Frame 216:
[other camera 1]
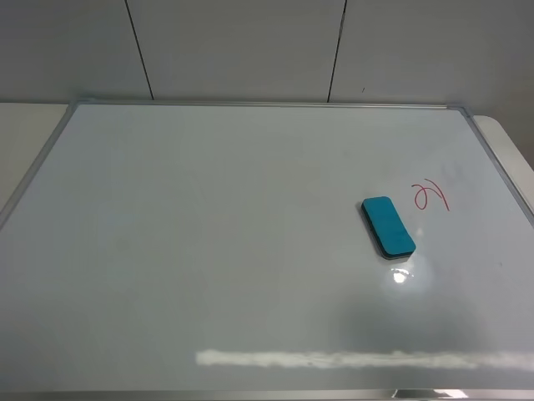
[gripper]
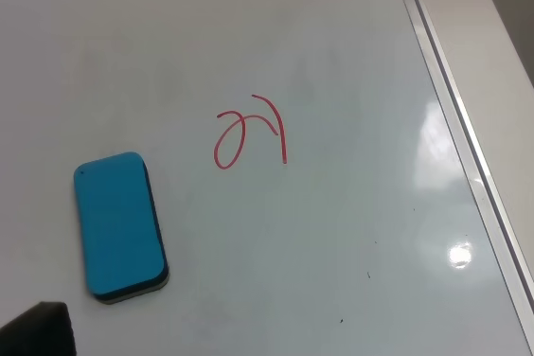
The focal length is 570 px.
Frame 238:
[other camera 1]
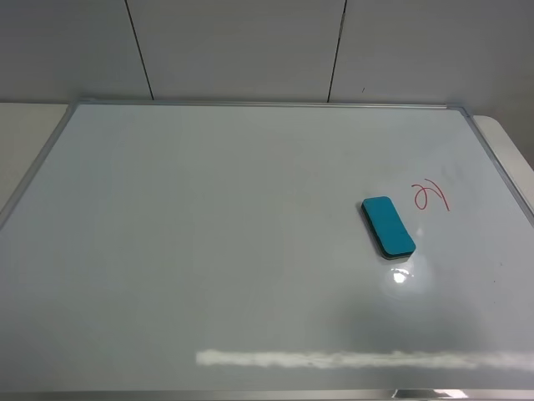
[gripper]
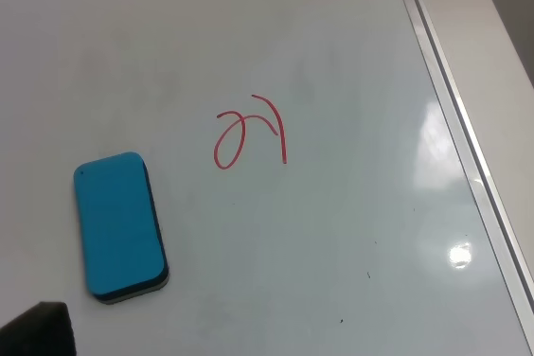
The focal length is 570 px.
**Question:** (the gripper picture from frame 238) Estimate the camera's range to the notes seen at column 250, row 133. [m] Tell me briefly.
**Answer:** Maybe 0.458m.

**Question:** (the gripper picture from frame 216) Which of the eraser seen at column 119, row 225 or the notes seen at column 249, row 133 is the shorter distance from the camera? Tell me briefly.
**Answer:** The eraser is nearer the lens.

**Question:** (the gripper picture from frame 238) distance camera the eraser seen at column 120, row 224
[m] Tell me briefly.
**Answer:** I'd estimate 0.398m.

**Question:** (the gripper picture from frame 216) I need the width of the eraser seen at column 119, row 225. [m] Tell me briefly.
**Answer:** Close to 0.052m.

